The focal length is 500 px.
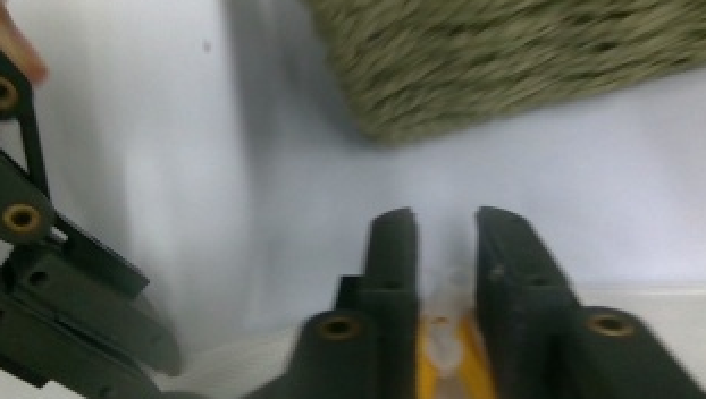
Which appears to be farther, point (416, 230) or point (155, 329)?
point (155, 329)

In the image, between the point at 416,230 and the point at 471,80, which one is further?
the point at 471,80

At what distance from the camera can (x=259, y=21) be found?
0.531ft

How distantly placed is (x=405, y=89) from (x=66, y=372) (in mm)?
93

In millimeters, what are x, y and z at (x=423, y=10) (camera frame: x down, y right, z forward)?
(-36, 14, 94)

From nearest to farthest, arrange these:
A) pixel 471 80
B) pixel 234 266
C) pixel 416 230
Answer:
pixel 416 230
pixel 471 80
pixel 234 266

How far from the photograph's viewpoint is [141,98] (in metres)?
0.162

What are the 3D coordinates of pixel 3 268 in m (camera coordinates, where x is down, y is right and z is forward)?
(0.013, -0.066, 0.101)

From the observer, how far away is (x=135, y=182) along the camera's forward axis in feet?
0.499

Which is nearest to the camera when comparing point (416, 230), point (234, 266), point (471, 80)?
point (416, 230)

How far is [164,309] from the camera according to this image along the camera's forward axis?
0.137 metres

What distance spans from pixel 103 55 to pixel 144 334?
102mm

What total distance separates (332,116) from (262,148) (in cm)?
2.2

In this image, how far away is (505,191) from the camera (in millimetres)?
127

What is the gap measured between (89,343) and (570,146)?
123mm

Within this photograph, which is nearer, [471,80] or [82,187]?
[471,80]

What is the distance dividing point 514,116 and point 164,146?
10.3 cm

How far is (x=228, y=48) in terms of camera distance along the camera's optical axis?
6.34 inches

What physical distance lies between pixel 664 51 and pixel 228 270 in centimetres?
12.4

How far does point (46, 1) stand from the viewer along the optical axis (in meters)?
0.185

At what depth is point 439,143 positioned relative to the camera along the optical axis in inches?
5.33

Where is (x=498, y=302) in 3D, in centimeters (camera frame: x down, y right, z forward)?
(1.7, 2.4, 7.8)

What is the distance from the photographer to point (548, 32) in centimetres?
10.3
